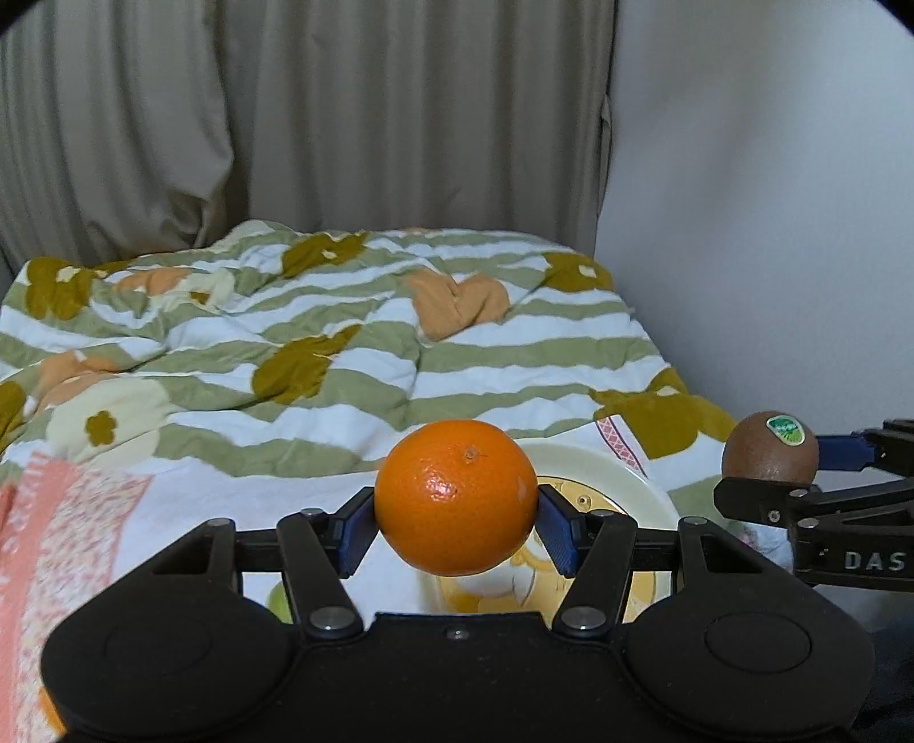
Question: If a plate must go to the left of both the kiwi and the orange seen at column 455, row 491 in the image, which one must it go beside, the orange seen at column 455, row 491 or the kiwi? Return JSON.
Answer: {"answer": "the orange"}

Question: With a barrier placed midway between the kiwi and the orange seen at column 455, row 491, which side of it in the image, left or right, would the arm reach to grab the kiwi? Return JSON.
Answer: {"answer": "right"}

